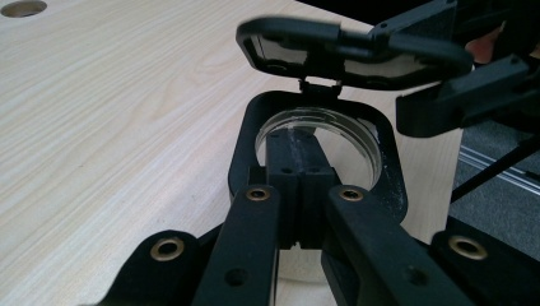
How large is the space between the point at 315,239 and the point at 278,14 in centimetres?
37.2

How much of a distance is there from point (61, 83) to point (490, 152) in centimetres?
133.3

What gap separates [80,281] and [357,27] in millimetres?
399

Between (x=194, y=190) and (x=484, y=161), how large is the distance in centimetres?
120.5

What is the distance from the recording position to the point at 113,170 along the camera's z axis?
0.678 feet

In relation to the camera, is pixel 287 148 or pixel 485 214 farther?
pixel 485 214

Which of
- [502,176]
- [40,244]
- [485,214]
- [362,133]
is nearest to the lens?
[362,133]

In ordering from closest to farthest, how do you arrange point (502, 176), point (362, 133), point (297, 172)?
point (297, 172) → point (362, 133) → point (502, 176)

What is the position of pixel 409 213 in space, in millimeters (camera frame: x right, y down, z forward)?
(103, 44, 202)

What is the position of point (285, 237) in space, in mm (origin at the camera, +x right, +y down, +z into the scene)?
(5, 27, 87)

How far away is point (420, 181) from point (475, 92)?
137 millimetres

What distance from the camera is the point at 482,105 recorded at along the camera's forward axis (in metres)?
0.10

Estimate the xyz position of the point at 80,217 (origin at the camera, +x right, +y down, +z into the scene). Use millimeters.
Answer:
(-125, 43, 182)

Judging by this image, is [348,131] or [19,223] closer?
[348,131]

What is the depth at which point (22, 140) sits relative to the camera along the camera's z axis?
0.713 ft

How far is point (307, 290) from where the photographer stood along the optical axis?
0.16 metres

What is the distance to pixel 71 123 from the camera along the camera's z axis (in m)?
0.23

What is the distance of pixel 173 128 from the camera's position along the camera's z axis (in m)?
0.24

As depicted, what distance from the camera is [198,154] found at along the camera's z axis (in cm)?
22.1

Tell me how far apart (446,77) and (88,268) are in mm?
209

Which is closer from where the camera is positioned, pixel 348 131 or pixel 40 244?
pixel 348 131

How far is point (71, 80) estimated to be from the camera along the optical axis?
0.27 m

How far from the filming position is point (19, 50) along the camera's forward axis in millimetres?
291
